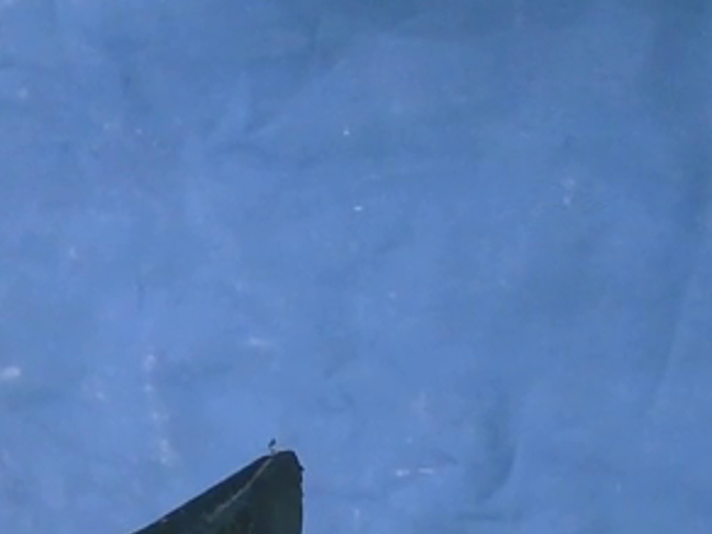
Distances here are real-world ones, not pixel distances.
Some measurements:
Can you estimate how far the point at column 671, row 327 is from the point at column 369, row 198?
Roughly 8.6 centimetres
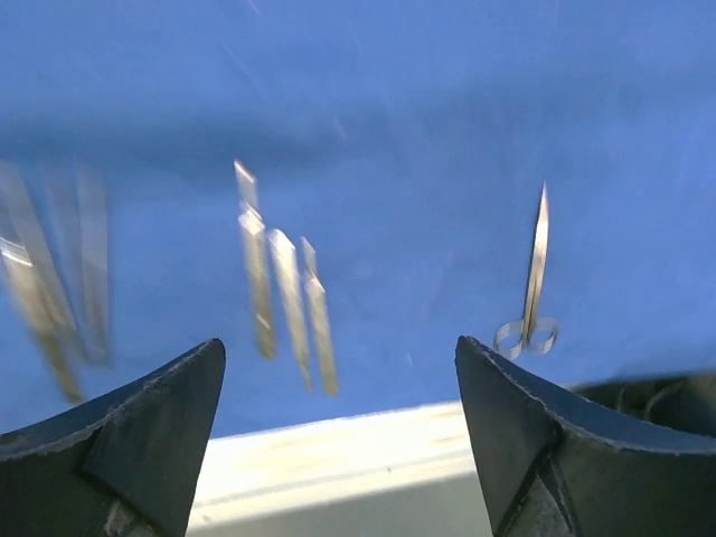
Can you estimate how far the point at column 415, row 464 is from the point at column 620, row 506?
Roughly 35.2 centimetres
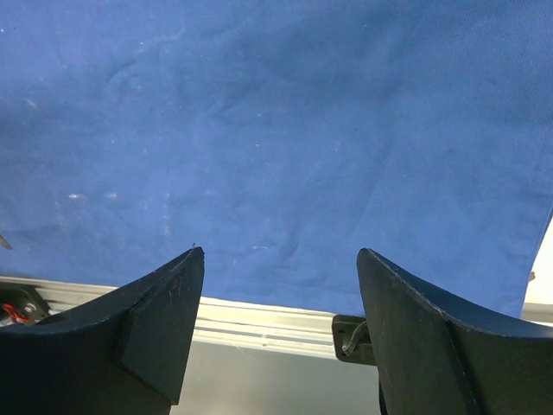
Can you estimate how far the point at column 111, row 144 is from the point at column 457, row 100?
Roughly 24.9 centimetres
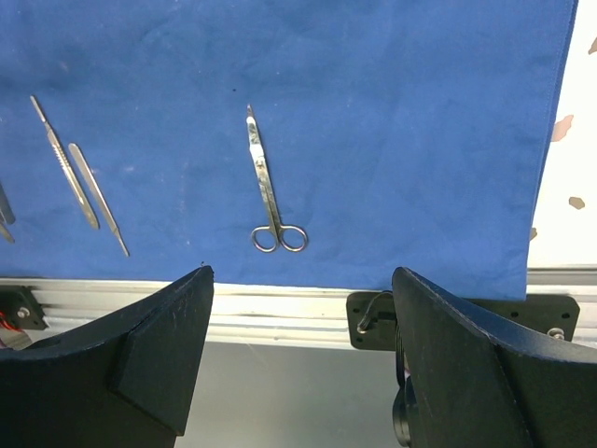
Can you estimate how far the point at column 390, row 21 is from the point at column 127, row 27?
Roughly 18.6 centimetres
